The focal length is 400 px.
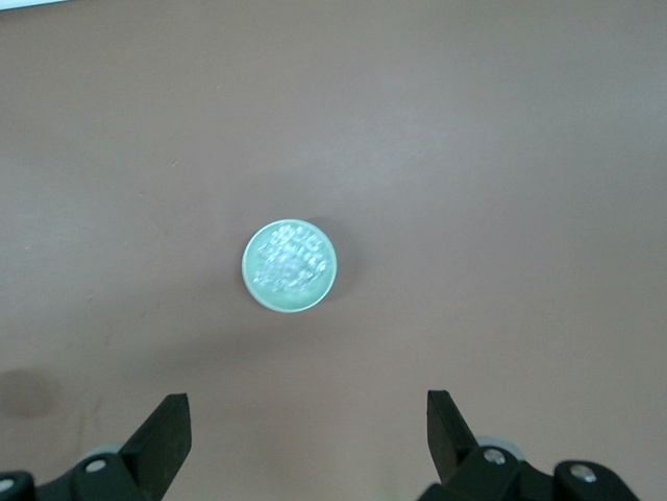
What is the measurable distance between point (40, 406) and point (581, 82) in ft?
3.270

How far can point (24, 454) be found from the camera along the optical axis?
2.135ft

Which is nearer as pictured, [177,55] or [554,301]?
[177,55]

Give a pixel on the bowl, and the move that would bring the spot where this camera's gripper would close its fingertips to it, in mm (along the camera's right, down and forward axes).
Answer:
(255, 280), offset (-108, -18, 435)

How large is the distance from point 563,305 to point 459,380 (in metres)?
0.210

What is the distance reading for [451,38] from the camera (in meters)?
0.606

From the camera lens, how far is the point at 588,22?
610 mm

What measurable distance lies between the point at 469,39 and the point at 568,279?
40.9 centimetres

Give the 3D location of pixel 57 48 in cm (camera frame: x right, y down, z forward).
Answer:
(-41.0, -30.0, 58.9)

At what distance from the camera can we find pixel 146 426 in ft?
0.408

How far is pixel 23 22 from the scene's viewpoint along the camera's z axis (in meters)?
0.584

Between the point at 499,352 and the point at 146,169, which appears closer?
the point at 146,169

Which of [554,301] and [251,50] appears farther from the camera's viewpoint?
[554,301]

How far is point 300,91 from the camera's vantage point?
1.991 feet

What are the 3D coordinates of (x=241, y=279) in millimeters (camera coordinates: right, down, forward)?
(-148, 42, 633)

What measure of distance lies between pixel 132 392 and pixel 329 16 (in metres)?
0.662

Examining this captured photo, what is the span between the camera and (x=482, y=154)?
625 millimetres

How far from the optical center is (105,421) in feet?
2.130
